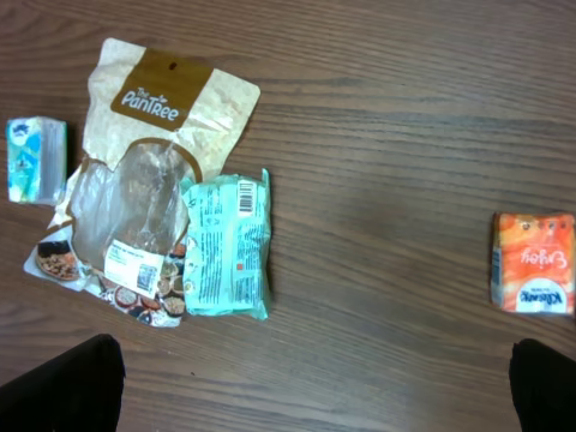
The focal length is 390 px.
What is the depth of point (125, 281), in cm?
33.3
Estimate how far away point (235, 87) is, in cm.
32.9
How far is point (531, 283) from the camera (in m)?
0.288
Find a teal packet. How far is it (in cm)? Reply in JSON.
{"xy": [226, 202], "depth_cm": 32.3}
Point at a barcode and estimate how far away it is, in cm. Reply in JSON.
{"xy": [245, 185], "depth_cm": 32.3}
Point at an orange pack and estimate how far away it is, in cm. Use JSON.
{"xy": [535, 240], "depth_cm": 28.1}
